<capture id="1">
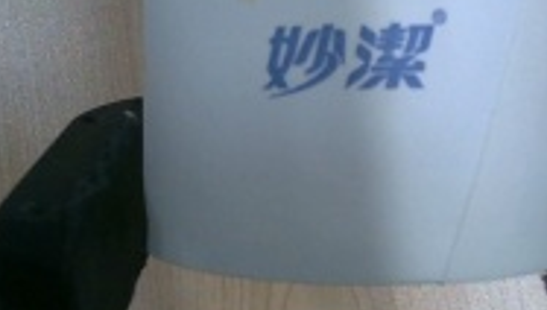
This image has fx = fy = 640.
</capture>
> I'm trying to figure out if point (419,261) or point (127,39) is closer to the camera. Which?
point (419,261)
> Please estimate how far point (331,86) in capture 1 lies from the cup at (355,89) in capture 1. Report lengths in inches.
0.1 in
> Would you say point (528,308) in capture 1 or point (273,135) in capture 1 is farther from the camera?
point (528,308) in capture 1
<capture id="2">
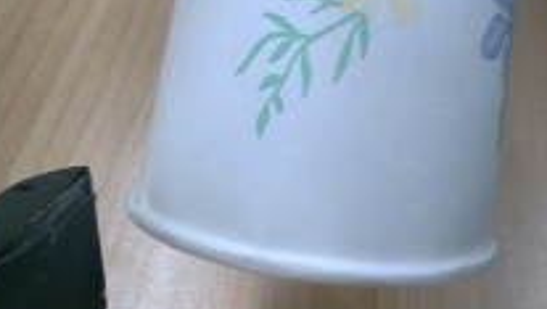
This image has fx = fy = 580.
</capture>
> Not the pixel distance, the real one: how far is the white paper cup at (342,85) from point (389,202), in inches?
0.7 in
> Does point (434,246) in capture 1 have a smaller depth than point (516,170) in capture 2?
yep
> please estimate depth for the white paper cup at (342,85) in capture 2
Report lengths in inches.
3.3 in
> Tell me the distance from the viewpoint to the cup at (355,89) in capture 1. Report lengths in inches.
2.5 in
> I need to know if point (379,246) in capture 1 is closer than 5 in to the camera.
yep
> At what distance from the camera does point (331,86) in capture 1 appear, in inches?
2.5 in
